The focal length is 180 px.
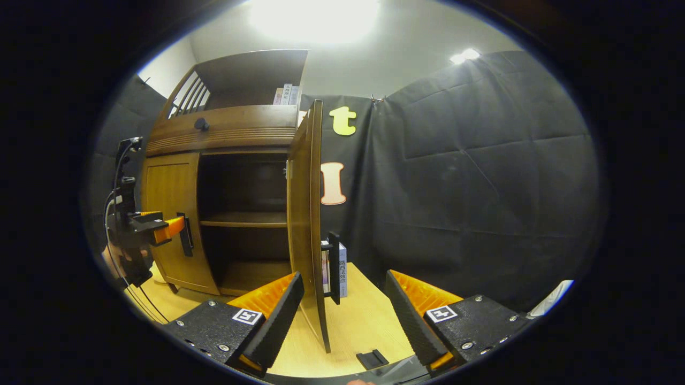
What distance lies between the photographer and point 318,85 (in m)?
1.19

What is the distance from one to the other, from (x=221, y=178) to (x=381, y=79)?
161.7cm

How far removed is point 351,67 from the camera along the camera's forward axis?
1.22m

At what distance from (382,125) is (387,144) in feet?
0.67

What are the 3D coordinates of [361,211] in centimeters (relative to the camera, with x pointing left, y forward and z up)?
(-12.5, 122.2, -12.2)

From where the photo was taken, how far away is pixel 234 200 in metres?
0.71

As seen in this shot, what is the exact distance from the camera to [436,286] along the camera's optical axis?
55.7 centimetres

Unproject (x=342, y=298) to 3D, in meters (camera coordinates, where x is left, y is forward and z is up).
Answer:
(0.007, 0.578, -0.464)

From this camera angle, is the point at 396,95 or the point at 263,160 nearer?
the point at 263,160

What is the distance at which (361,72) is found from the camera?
124.4 centimetres

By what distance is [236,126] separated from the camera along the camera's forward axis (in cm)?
37.6

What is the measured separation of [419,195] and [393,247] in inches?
12.73

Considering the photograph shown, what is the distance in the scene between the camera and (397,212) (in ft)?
2.78

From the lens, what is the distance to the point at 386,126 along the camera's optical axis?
1039 millimetres

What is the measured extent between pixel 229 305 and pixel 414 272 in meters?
0.80

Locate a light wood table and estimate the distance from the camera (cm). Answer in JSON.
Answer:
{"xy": [353, 326], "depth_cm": 39.5}

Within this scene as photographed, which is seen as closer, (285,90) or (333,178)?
(285,90)

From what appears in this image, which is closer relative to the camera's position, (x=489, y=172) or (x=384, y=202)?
(x=489, y=172)
